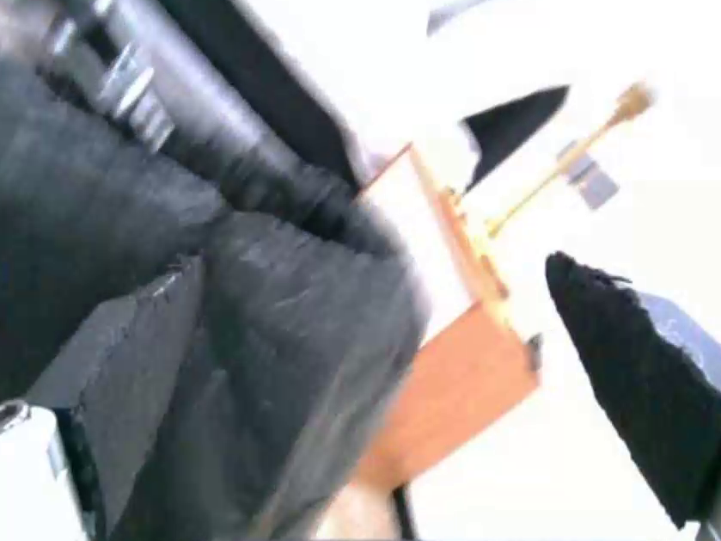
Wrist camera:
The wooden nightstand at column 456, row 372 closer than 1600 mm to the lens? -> Yes
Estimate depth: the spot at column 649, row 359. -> Approximately 90 mm.
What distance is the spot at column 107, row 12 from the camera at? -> About 255 mm from the camera.
